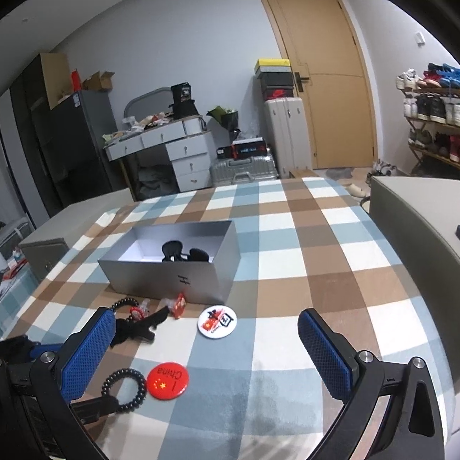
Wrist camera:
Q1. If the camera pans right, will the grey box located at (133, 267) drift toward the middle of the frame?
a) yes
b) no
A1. b

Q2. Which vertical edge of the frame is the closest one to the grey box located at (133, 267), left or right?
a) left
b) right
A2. a

